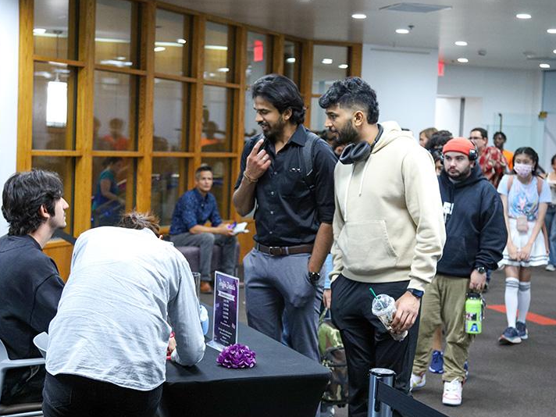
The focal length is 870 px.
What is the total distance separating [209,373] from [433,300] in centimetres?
240

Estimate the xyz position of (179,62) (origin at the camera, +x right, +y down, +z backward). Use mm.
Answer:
(-1069, -1576, -9348)

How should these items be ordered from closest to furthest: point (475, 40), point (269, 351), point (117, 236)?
point (117, 236), point (269, 351), point (475, 40)

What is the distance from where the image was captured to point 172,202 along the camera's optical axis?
9507 millimetres

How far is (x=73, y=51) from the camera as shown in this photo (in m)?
7.80

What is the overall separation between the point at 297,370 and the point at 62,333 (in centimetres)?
80

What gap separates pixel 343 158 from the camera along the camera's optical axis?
327cm

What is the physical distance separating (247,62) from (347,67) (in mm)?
2198

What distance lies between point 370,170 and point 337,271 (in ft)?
1.45

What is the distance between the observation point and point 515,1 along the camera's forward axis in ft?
27.9

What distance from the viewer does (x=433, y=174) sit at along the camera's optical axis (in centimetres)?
315

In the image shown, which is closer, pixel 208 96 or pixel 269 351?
pixel 269 351

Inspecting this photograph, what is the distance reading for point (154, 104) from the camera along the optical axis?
9.02m

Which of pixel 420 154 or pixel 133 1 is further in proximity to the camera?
pixel 133 1

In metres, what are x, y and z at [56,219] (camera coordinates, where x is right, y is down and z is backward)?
(-0.83, 0.04, -3.24)

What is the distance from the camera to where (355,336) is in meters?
3.25

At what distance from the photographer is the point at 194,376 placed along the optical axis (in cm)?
274

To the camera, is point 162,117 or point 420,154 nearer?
point 420,154

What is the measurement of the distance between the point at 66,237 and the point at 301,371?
472 centimetres

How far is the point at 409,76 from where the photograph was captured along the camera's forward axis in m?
12.6

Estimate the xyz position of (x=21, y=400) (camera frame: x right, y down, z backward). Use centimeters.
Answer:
(-95, 71, -318)

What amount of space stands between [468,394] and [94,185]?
4.43 metres

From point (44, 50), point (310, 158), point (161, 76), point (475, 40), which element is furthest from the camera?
point (475, 40)
